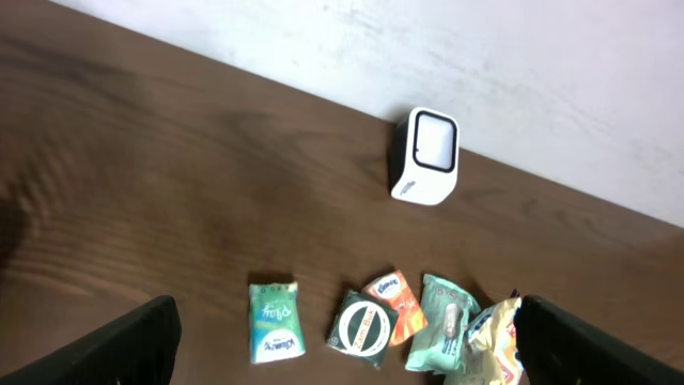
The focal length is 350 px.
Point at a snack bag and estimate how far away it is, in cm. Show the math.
Position in the image: (390, 289)
Endpoints: (380, 278), (409, 336)
Size in the image = √((409 - 380)² + (336 - 278)²) = 65 px
Physical size ≈ 7.1 cm
Distance = focal length · physical size / size in the image = 350 · 7.1 / 65 = 38.2 cm
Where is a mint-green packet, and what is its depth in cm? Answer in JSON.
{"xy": [450, 305], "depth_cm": 42.3}
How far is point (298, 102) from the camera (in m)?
0.525
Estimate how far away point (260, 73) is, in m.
0.516
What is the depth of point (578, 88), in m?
0.496
